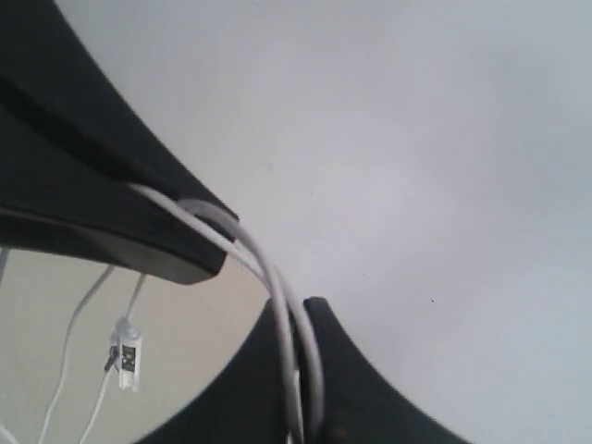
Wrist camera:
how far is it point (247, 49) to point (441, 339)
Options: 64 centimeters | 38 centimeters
38 centimeters

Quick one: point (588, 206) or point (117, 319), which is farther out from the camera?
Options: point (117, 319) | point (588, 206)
point (117, 319)

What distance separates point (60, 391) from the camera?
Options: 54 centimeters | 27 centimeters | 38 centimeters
38 centimeters

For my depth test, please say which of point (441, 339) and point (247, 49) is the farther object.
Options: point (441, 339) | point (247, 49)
point (247, 49)

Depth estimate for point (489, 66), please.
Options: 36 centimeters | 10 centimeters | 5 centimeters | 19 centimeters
36 centimeters

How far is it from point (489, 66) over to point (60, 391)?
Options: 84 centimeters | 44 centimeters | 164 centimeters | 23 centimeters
44 centimeters

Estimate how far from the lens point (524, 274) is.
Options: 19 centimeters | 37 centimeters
37 centimeters

